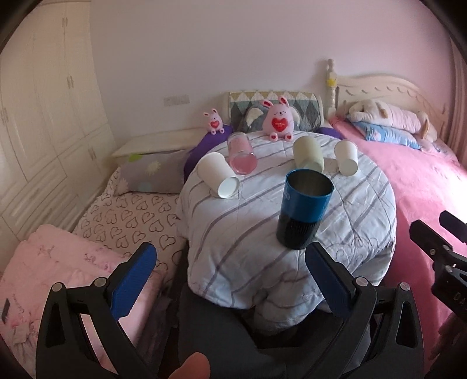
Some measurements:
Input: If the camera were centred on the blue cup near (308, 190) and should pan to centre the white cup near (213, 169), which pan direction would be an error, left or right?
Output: Right
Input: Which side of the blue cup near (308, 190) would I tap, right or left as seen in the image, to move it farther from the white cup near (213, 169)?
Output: Left
